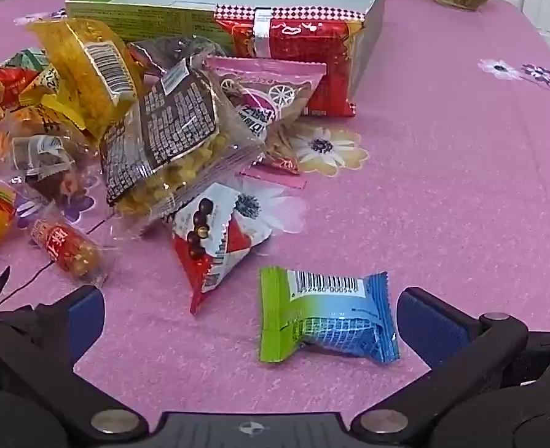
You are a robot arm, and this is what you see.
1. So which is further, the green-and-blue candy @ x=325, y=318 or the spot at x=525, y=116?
the spot at x=525, y=116
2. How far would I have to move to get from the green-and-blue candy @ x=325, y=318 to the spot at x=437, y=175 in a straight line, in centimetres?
approximately 15.7cm
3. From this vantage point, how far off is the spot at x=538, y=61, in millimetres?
approximately 453mm
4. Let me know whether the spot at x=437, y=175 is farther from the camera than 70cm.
no
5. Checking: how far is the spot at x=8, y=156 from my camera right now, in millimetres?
approximately 239mm
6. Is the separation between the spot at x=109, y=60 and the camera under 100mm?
no
